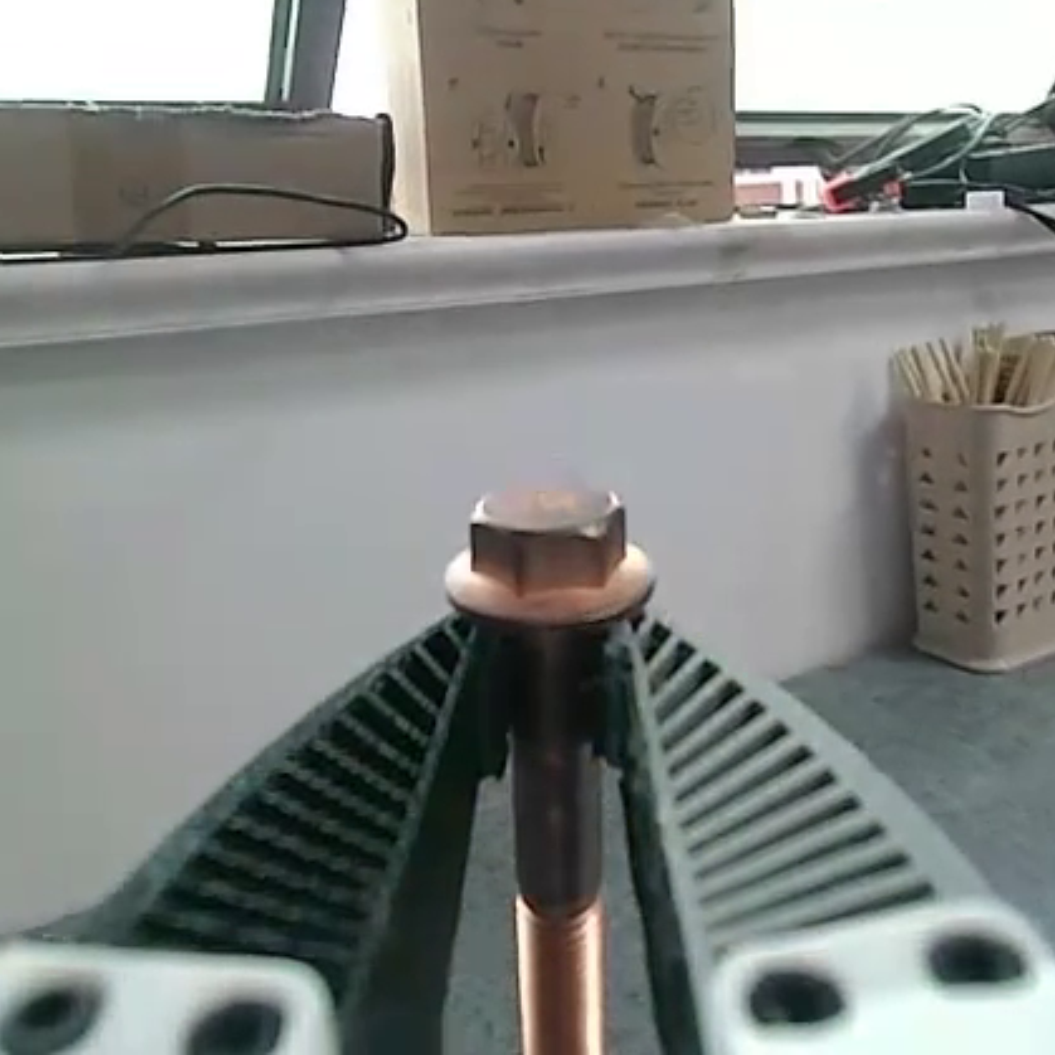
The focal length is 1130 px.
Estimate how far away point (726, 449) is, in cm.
64.8
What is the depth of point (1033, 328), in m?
0.784
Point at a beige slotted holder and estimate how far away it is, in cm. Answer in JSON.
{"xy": [1021, 489], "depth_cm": 69.2}
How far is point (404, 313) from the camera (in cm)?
53.0
